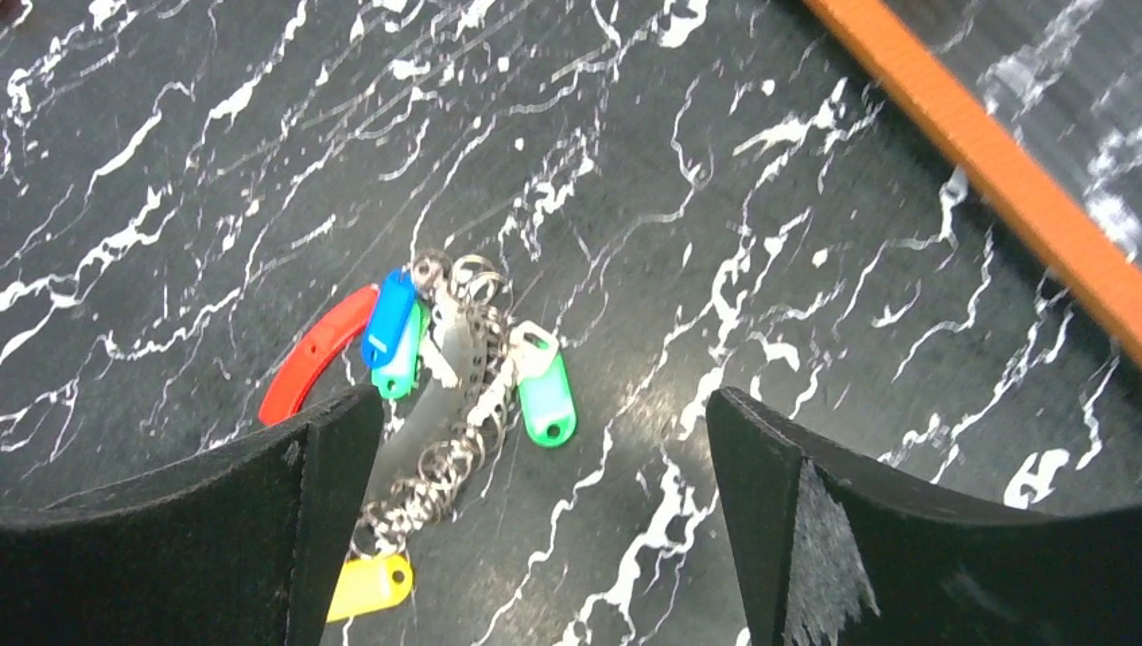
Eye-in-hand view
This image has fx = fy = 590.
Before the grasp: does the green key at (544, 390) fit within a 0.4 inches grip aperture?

No

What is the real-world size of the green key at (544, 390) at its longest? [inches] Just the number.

1.2

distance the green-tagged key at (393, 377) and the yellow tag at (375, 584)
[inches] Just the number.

3.6

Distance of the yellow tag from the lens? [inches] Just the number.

10.0

